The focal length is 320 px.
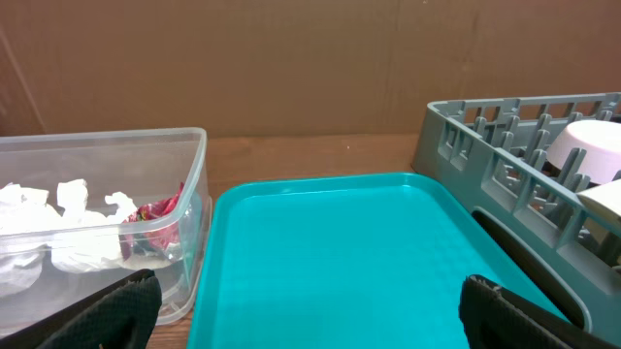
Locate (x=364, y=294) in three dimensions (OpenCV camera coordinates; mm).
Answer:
(48, 108, 285)

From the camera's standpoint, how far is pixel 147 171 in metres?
0.389

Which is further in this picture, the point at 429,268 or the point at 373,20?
the point at 373,20

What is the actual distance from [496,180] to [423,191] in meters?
0.099

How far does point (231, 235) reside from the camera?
35.3 centimetres

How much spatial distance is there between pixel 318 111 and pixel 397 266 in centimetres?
36.6

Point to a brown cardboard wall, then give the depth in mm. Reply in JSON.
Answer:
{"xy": [290, 58], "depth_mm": 547}

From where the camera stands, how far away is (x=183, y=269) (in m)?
0.266

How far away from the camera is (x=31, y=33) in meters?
0.500

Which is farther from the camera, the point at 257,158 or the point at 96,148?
the point at 257,158

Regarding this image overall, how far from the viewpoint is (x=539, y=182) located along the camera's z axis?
28.9 cm

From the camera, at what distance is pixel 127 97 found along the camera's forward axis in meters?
0.562

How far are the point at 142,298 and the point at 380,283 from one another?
0.246 meters

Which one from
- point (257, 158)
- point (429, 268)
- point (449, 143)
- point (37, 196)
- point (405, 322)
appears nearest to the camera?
point (405, 322)

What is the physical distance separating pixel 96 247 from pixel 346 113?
47.3 centimetres

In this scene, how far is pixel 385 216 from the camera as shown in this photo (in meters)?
0.382

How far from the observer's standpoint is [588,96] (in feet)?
1.645

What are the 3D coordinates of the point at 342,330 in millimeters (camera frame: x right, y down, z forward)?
(24, 125, 254)
